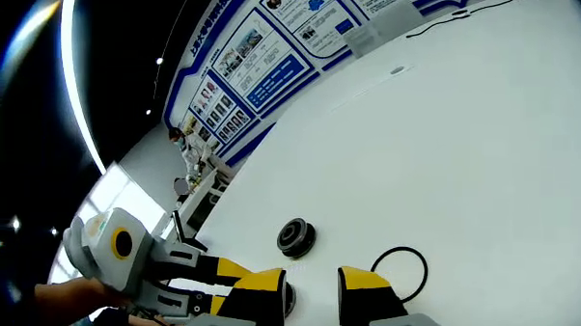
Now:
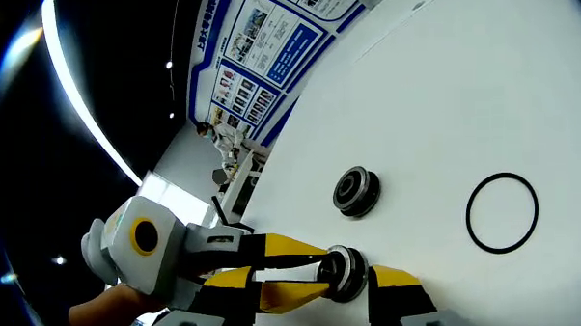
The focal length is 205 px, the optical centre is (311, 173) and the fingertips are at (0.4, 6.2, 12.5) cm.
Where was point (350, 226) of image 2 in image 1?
[288, 264]
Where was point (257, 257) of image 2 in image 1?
[210, 274]
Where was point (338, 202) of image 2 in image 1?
[280, 244]
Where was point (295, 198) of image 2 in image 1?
[248, 230]
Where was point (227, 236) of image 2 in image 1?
[186, 253]
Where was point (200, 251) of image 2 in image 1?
[163, 261]
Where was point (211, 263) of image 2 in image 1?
[171, 273]
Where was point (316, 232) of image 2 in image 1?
[259, 264]
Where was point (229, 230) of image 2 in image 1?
[188, 248]
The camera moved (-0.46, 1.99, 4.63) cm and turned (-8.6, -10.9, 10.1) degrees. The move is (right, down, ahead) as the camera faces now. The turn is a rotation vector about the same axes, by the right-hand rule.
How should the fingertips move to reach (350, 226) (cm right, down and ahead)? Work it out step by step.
Same point in image 1: (288, 264)
Lens distortion: too large to triangulate
Depth ≈ 17.4 cm
Right of the camera ≈ 3.4 cm
Down from the camera ≈ 4.7 cm
Offset = (right, down, depth) - fingertips = (3.4, 4.7, 17.4) - (0.4, 6.2, 12.5) = (3.0, -1.5, 4.9) cm
Between the fingers? no
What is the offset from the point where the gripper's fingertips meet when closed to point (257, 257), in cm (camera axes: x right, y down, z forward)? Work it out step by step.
Same point in image 1: (210, 274)
Lens distortion: too large to triangulate
Depth ≈ 13.9 cm
Right of the camera ≈ -4.1 cm
Down from the camera ≈ 6.2 cm
Offset = (right, down, depth) - fingertips = (-4.1, 6.2, 13.9) - (0.4, 6.2, 12.5) = (-4.5, 0.0, 1.4) cm
Between the fingers? maybe
